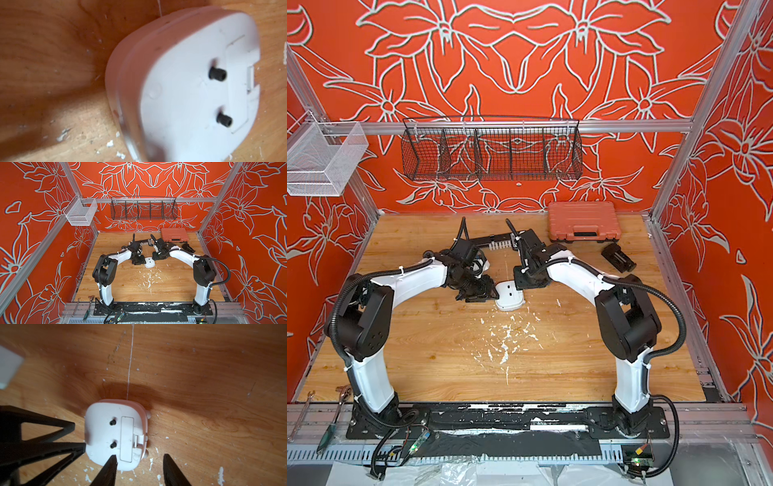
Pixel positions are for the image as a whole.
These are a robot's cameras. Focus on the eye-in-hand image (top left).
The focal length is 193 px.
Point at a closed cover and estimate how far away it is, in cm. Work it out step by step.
Pixel: (238, 88)
Edge pixels: (120, 129), (258, 60)
Apparent size = √((258 - 120)² + (129 - 60)²) = 154 px
Actual size ≈ 9.2 cm
Distance from the camera = focal length · actual size / apparent size = 193 · 9.2 / 154 = 11.5 cm
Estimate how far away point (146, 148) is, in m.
0.091
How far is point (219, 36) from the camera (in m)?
0.097
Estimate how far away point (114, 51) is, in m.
0.110
